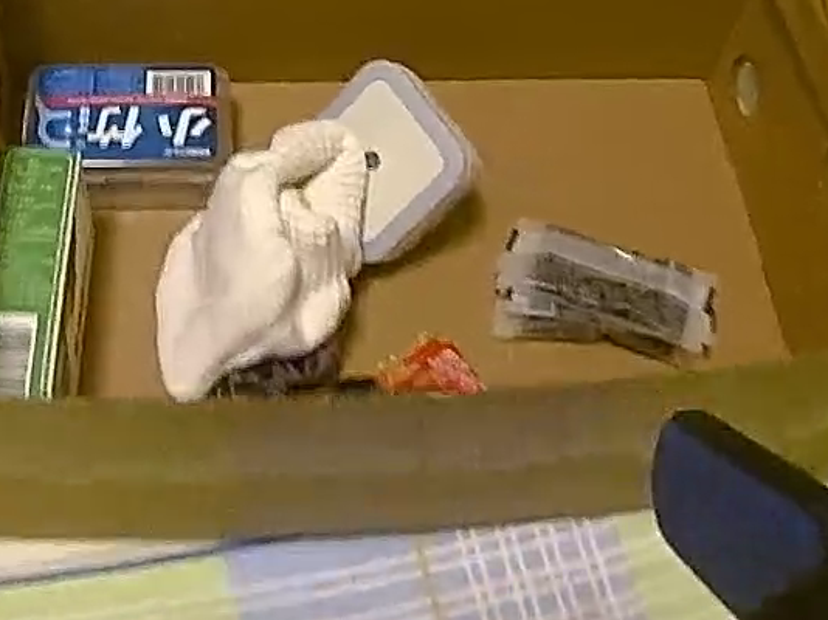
Excluding the object nearer the right edge of the view, which one remains, the blue packet at (131, 118) or the dark sachet at (600, 282)? The blue packet
The blue packet at (131, 118) would linger in the frame longest under a pan in which direction, right or left? Left
Would turning the camera right swing it toward or away from the dark sachet at (600, 282)? Toward
If this photo were rotated 180 degrees, which would then sit nearer the top edge, the white bunched sock at (261, 264) or the blue packet at (131, 118)? The white bunched sock
